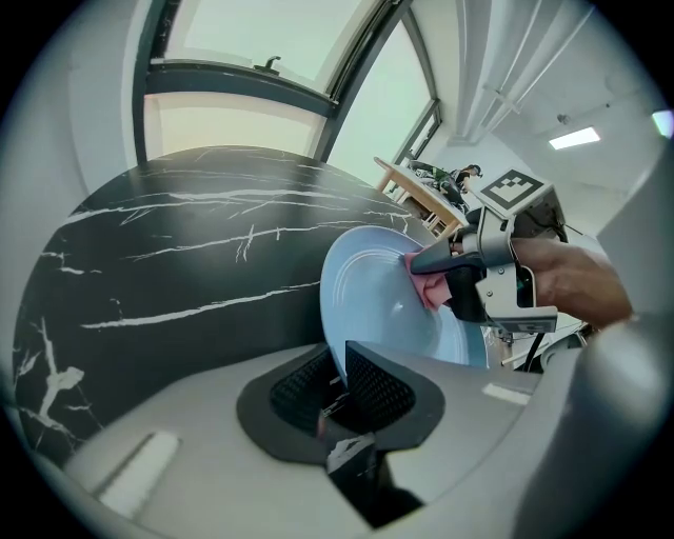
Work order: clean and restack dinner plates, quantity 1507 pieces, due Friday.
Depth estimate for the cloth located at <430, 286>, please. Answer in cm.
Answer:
18.9 cm
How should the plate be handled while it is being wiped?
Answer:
Grip it firmly by the rim and wipe gently so that it doesn't slip.
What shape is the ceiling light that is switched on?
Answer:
Rectangular
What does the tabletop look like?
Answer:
Black with white marble-like veins
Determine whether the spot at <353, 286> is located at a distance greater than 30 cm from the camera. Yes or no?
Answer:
no
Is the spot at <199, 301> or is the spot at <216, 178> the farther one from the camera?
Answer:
the spot at <216, 178>
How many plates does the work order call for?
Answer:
1507 pieces
